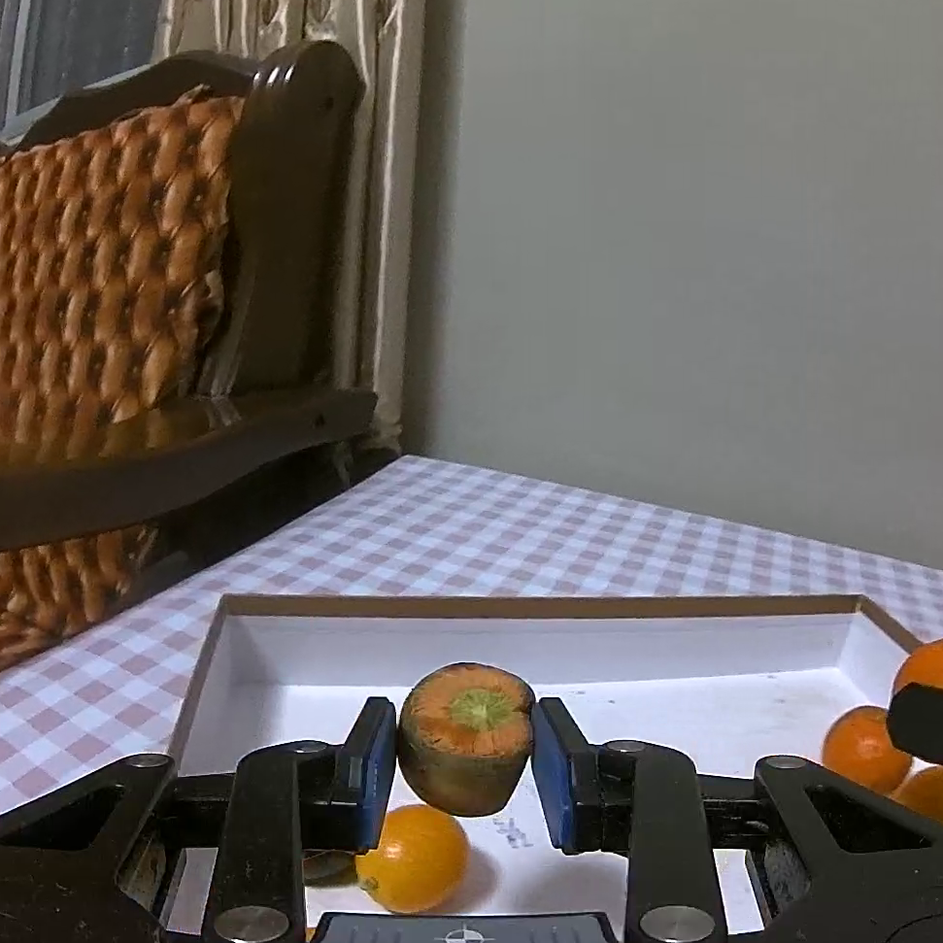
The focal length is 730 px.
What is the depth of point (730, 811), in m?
0.089
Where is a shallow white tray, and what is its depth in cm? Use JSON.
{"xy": [233, 647], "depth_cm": 30.0}
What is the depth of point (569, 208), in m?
0.603
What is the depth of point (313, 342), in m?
0.647
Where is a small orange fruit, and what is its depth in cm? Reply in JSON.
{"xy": [415, 860], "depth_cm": 19.7}
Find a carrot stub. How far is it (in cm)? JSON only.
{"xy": [466, 749], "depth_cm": 14.0}
